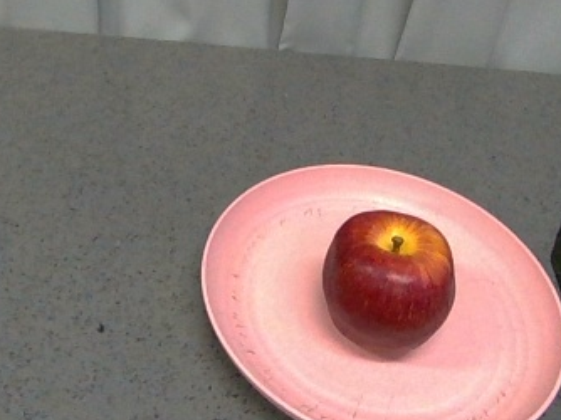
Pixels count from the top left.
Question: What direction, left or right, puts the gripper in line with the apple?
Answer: right

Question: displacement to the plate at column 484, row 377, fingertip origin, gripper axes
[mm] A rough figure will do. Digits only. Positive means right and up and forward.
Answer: (157, -270, 186)

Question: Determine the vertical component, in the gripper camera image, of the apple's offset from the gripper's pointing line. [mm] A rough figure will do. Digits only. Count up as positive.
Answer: -197

